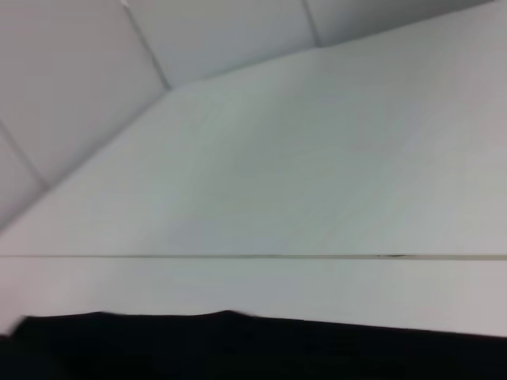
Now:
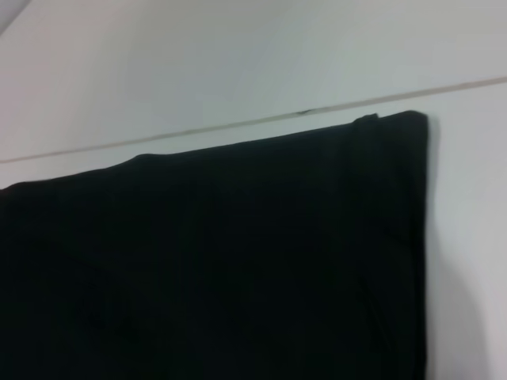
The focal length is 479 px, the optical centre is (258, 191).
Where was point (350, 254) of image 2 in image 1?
out of view
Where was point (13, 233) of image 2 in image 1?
[111, 331]
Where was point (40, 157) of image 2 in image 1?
[144, 258]
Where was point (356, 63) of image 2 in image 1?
[457, 216]
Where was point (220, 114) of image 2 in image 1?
[317, 244]
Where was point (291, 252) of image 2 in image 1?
out of view
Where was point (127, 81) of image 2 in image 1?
[231, 199]
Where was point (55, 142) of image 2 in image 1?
[159, 246]
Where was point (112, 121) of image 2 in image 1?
[213, 235]
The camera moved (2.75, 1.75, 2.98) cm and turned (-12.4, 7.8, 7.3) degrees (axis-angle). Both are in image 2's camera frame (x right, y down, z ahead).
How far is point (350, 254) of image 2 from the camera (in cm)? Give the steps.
Same point in image 1: out of view, so can't triangulate
Depth by eye ~ 27.4 cm
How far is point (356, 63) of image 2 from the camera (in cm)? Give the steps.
Same point in image 1: (457, 216)
Lens distortion: small
Corrected for the turn = (457, 216) rotated by (12.4, -7.8, -7.3) degrees = (382, 92)
Parallax in y = 92 - 63 = 29 px
Pixels from centre = 92 - 191 = -99 px
Depth = (focal length * move down - pixels from centre * move ahead) / parallax = (479 * 1.75 - (-99) * 2.98) / 29 = (838.25 - (-295.02)) / 29 = 1133.27 / 29 = 39.1 cm
